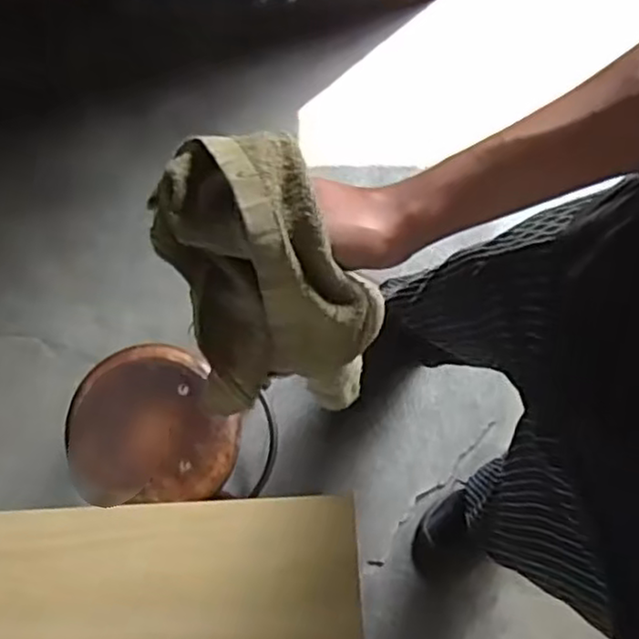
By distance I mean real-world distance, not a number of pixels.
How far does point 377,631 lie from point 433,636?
4.33 inches

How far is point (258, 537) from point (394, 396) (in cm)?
61.8

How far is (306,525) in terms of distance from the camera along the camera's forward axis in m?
0.860

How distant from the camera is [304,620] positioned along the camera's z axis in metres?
0.841

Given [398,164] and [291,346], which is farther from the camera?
[398,164]

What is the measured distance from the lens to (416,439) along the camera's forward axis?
4.635ft

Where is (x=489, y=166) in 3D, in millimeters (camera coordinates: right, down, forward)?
(91, -83, 382)

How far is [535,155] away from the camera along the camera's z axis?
0.382m

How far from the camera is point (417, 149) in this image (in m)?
1.627

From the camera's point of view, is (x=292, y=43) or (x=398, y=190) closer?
(x=398, y=190)

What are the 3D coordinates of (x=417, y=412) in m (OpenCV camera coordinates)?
(0.194, 0.185, 1.418)

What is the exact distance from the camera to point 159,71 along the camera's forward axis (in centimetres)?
164.0

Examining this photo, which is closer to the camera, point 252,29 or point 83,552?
point 83,552

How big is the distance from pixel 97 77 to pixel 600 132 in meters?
1.494

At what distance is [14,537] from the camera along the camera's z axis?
0.847 m

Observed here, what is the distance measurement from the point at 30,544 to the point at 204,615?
226mm

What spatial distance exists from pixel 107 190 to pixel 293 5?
59.2cm

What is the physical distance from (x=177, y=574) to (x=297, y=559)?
5.69 inches

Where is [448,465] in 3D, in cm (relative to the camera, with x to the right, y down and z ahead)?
(25.2, 28.5, 139.6)

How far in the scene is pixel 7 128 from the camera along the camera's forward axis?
5.239ft

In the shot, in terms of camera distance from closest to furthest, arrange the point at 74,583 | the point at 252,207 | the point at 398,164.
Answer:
the point at 252,207 → the point at 74,583 → the point at 398,164

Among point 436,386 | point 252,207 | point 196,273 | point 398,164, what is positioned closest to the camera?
point 252,207

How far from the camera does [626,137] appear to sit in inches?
14.87
